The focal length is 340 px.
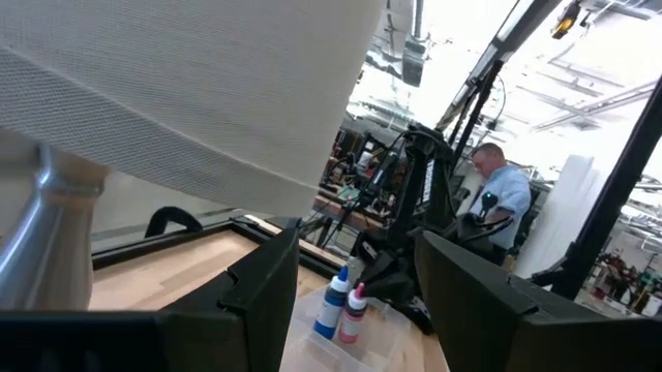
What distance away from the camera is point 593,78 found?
3.387 meters

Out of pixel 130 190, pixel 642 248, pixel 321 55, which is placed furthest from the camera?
pixel 642 248

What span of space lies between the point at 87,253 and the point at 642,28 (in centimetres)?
383.1

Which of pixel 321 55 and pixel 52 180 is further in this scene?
pixel 52 180

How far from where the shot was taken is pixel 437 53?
4017mm

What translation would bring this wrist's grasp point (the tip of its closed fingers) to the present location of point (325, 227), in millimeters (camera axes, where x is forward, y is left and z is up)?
(2383, 72, -270)

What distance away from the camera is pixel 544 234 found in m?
3.843

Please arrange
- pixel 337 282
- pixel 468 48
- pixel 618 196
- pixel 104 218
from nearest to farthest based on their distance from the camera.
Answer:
pixel 337 282, pixel 618 196, pixel 104 218, pixel 468 48

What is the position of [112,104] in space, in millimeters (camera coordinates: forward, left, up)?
(82, 55, 21)

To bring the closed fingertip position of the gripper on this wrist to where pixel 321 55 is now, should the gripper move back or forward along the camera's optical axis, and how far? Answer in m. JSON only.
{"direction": "forward", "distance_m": 0.021}

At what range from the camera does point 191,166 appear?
9.7cm

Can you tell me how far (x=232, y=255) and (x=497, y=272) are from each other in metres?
0.672

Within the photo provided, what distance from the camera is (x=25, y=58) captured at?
0.072m

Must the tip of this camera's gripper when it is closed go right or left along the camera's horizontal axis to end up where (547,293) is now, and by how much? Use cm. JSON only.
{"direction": "right", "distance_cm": 3.3}

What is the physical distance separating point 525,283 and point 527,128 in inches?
198.78

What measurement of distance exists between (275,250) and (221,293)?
24mm

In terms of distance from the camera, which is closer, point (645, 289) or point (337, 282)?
point (337, 282)

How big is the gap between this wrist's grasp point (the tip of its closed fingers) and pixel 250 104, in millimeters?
60

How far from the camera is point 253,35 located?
106 millimetres

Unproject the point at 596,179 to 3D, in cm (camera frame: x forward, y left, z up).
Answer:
(359.2, -284.7, 10.5)

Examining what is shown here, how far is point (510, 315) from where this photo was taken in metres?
0.061

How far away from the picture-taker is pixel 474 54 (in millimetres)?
3721

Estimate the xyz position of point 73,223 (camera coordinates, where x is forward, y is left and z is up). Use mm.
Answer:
(194, 152, -20)

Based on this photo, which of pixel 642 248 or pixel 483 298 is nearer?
pixel 483 298

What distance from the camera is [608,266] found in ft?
13.909

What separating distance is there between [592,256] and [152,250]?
34.91 inches

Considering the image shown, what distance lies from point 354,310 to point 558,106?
4.473 meters
